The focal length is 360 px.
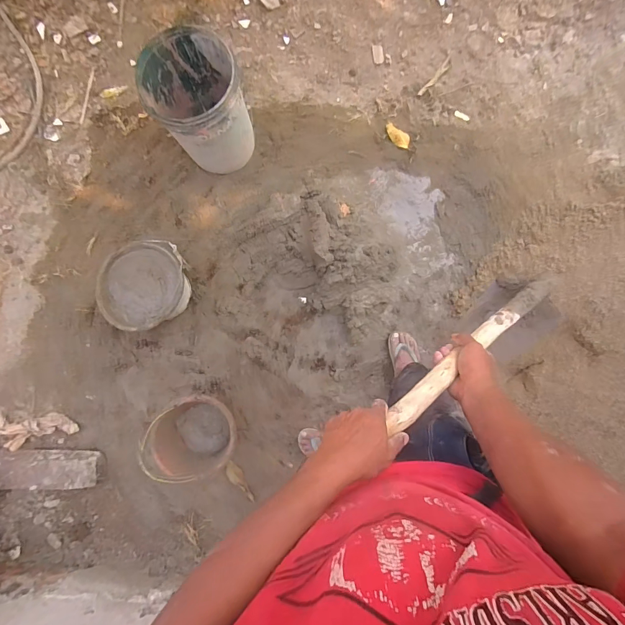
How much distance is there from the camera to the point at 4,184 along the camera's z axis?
4.867 feet

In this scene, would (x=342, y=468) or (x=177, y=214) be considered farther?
(x=177, y=214)

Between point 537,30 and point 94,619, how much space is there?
2519 mm

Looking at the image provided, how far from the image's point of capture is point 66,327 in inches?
55.20

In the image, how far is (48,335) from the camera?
1420 mm

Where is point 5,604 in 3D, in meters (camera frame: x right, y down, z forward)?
(-0.984, 0.938, 1.147)

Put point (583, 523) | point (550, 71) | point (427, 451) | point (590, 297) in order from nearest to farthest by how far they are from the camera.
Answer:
point (583, 523), point (427, 451), point (590, 297), point (550, 71)

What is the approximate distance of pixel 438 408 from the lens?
2.126 ft

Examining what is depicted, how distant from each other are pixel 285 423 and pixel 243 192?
91.2cm

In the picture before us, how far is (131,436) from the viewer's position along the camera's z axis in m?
1.360

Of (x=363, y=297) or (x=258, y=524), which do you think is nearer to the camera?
(x=258, y=524)

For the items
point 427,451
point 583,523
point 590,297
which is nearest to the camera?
point 583,523

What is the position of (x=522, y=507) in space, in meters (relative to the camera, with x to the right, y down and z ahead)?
(0.234, 0.217, 0.397)

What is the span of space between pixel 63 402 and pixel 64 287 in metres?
0.446

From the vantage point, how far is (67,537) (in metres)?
1.334

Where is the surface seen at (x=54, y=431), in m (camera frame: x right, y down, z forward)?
(-0.976, 0.451, 1.354)

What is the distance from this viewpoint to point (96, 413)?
1.375 m

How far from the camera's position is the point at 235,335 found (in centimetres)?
139.2

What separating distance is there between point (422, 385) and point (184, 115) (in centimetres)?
132.2

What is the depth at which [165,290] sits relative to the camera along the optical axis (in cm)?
122.6

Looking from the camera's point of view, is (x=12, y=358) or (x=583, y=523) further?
(x=12, y=358)

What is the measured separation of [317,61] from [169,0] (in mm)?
669

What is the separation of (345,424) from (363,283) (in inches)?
34.71
